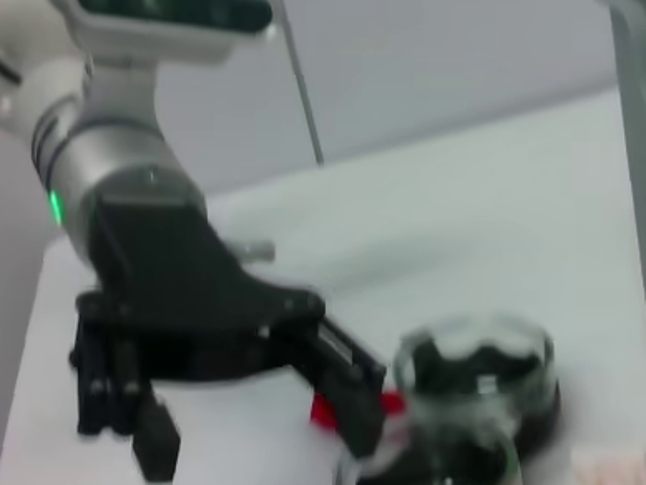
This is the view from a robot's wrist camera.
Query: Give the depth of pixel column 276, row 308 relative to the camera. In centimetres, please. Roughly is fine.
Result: ~36 centimetres
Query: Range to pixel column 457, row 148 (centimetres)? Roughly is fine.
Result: ~82 centimetres
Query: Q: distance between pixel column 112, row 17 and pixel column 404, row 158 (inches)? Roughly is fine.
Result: ~18 inches
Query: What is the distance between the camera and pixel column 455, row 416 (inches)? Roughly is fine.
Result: ~17 inches
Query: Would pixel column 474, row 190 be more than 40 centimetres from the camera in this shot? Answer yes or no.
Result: Yes
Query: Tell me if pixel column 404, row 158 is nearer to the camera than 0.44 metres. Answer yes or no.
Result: No
